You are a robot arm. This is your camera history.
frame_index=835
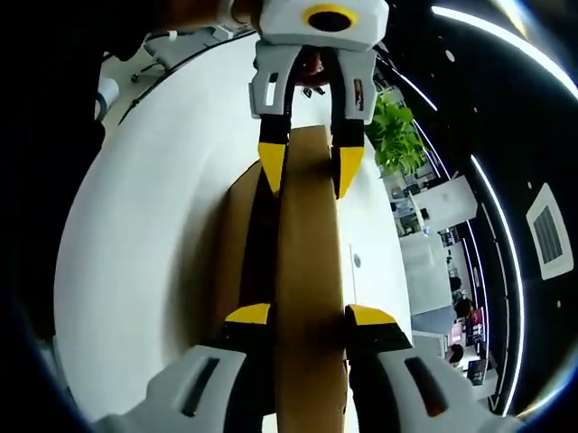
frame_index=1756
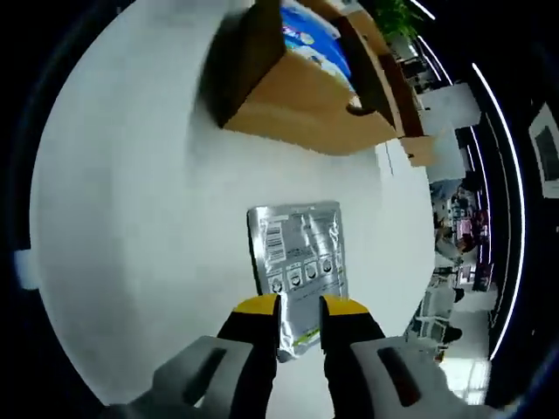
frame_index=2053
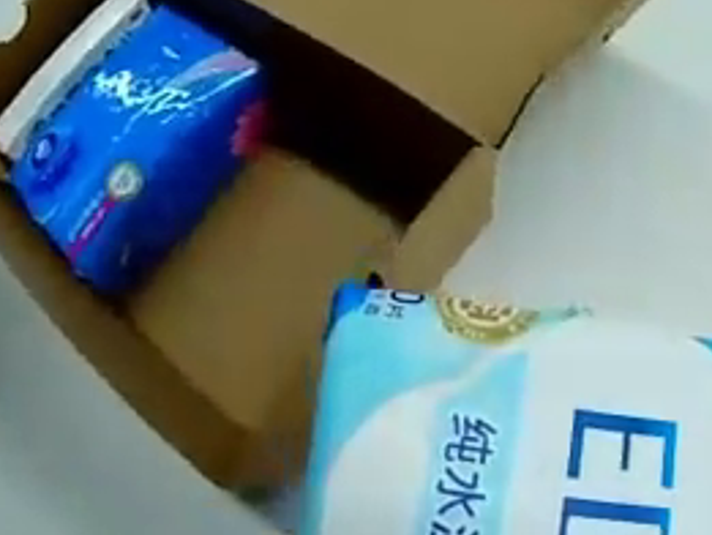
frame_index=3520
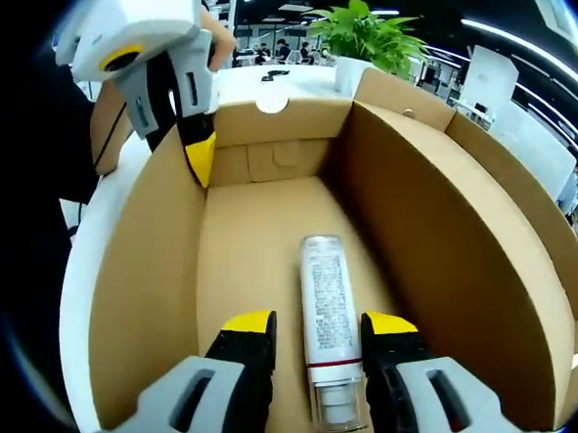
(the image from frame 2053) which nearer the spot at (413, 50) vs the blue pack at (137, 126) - The spot at (413, 50)
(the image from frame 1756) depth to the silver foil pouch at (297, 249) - 17.7 cm
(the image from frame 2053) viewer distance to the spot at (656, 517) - 6.9 cm
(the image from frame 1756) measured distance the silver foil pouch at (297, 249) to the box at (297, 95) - 13.4 cm
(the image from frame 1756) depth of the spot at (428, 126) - 77.2 cm
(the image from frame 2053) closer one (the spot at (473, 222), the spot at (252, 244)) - The spot at (473, 222)
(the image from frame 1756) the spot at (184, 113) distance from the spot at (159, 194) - 7.0 cm
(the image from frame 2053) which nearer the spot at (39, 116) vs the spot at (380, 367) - The spot at (380, 367)
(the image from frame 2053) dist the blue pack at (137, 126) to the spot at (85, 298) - 8.6 cm
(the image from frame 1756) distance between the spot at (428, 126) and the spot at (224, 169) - 116.9 cm
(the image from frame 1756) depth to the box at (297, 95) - 10.7 cm
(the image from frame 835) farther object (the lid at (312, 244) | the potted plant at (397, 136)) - The potted plant
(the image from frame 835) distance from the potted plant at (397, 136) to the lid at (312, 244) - 64.8 cm
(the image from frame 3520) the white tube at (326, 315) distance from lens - 9.5 cm
